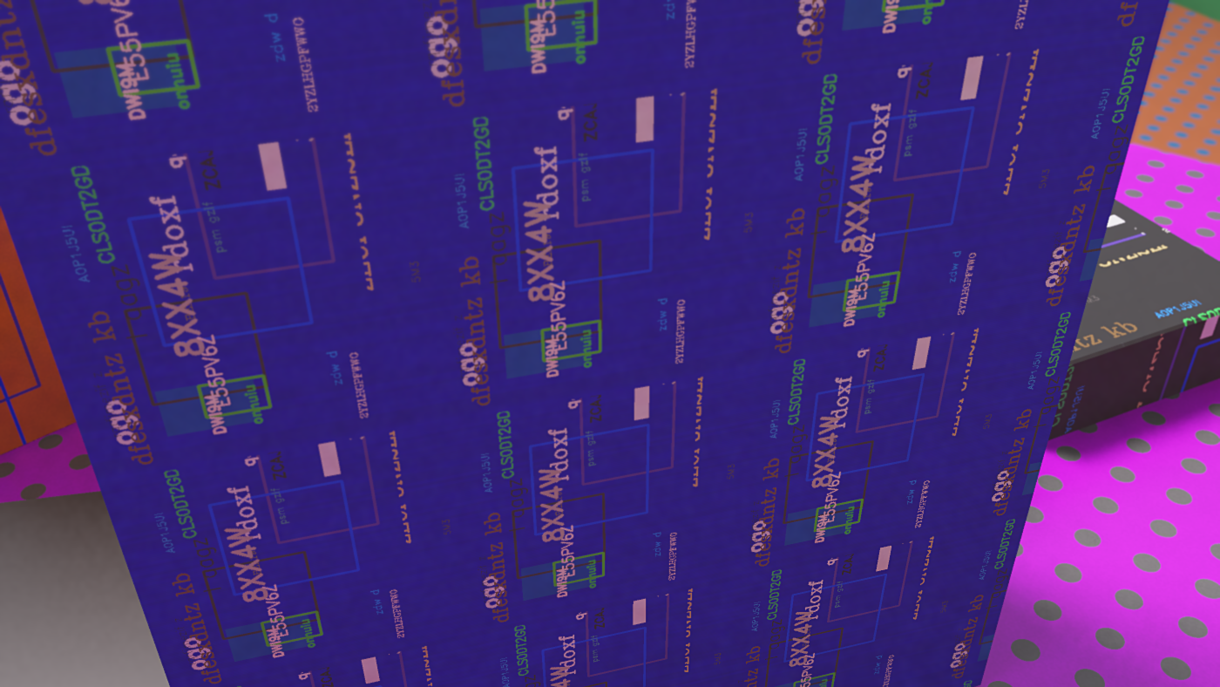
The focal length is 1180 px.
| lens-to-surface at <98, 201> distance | 15.2 cm |
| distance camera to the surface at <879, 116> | 17.7 cm |
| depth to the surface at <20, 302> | 32.6 cm |
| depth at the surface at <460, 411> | 18.7 cm |
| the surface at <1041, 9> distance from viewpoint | 17.4 cm |
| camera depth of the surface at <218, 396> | 17.4 cm |
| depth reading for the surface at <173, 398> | 17.2 cm |
